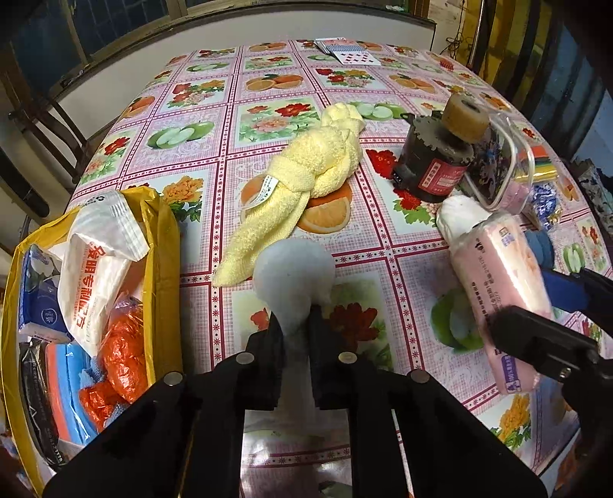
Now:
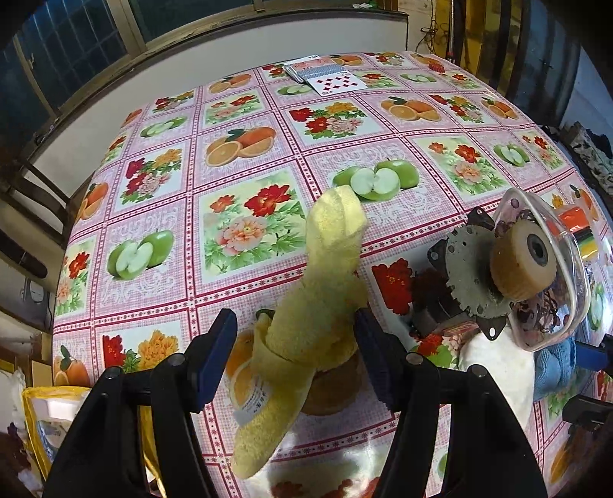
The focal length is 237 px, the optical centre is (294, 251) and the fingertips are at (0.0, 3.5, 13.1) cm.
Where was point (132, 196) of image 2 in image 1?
[178, 103]
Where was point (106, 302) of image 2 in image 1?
[141, 163]
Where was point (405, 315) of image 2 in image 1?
[390, 179]
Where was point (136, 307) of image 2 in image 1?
[170, 163]
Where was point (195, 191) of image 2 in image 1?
[236, 102]
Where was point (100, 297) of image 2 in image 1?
[135, 161]
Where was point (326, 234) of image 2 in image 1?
[336, 116]
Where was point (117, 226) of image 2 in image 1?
[162, 120]
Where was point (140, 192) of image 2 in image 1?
[185, 101]
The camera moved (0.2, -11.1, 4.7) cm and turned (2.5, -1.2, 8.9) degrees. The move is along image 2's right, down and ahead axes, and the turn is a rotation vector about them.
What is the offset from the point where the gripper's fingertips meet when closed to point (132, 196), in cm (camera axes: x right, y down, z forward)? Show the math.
In image 1: (178, 103)
Lens distortion: too large to triangulate
Estimated depth ≈ 23.7 cm
Right of the camera ≈ -20.1 cm
Down from the camera ≈ -6.8 cm
From the fingertips = (right, down, depth) - fingertips = (-20.1, -6.8, 23.7) - (0.0, 3.5, 13.1) = (-20.1, -10.3, 10.6) cm
Is that point where the fingertips would close? no
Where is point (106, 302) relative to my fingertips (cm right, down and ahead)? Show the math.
In image 1: (141, 163)
Lens distortion: too large to triangulate
Estimated depth ≈ 17.2 cm
Right of the camera ≈ -18.3 cm
Down from the camera ≈ 4.9 cm
From the fingertips = (right, down, depth) - fingertips = (-18.3, 4.9, 17.2) - (0.0, 3.5, 13.1) = (-18.3, 1.4, 4.1) cm
Is that point where the fingertips would close? no
